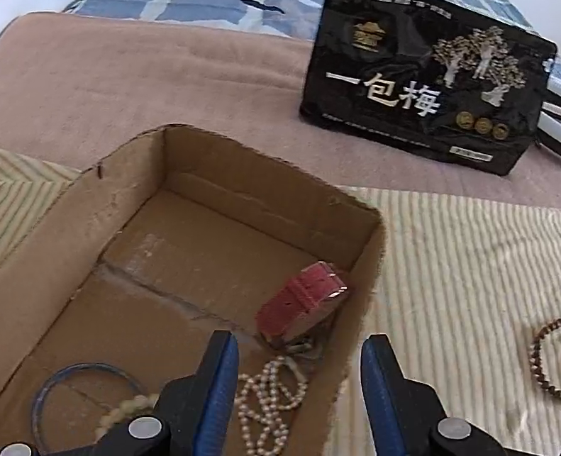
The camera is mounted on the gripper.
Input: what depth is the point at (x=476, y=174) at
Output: Approx. 418 mm
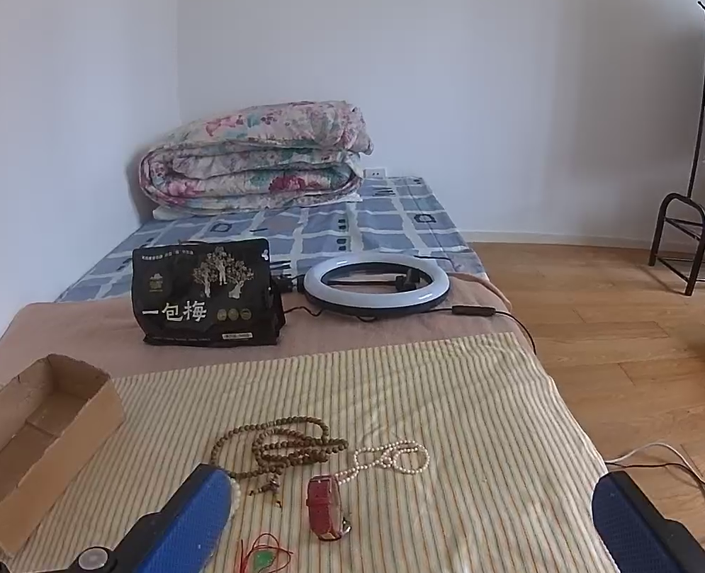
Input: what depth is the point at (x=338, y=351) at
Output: Approx. 597 mm
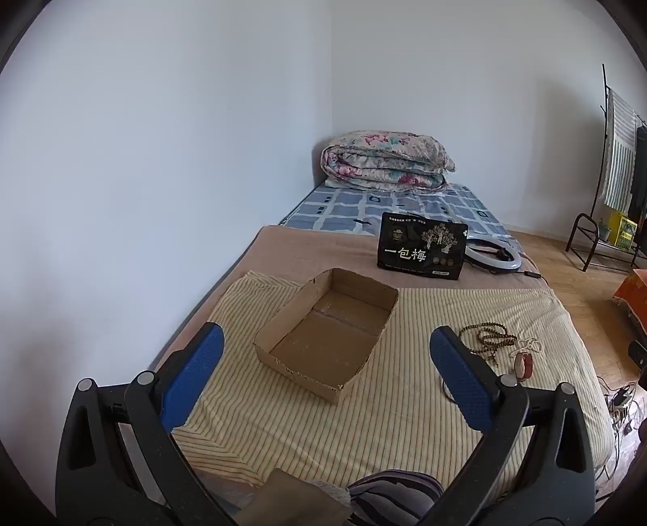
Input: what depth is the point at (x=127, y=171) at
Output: Approx. 300 mm
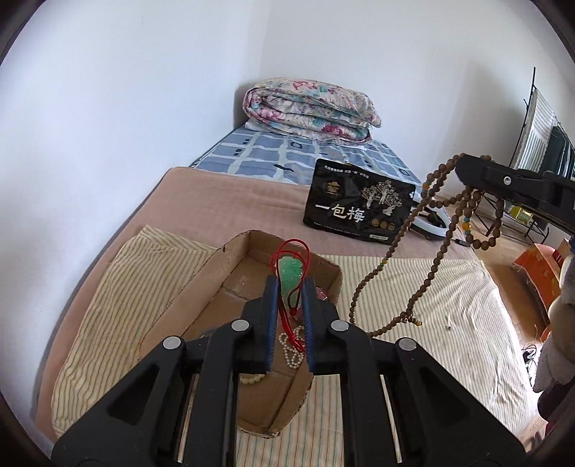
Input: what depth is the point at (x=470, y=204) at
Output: Approx. 103 mm
